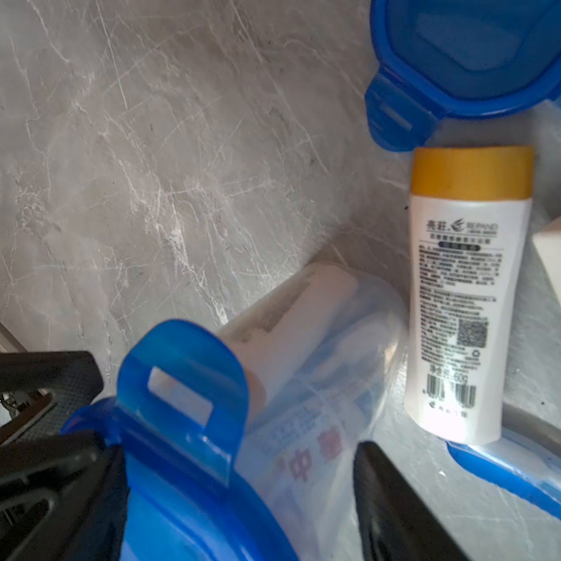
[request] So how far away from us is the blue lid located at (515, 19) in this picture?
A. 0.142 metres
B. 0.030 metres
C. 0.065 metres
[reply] A
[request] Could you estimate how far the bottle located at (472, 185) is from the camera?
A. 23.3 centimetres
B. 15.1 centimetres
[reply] B
